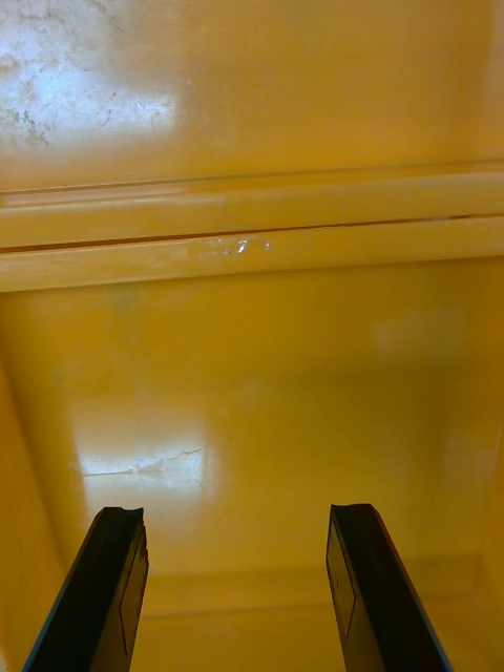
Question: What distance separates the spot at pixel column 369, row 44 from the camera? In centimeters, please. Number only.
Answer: 19.0

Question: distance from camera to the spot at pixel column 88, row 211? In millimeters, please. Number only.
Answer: 151

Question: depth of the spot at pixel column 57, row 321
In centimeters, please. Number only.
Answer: 23.2

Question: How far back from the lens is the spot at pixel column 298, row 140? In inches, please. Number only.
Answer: 8.0

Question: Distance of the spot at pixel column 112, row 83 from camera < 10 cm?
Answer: no

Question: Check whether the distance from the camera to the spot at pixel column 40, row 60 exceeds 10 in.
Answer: no

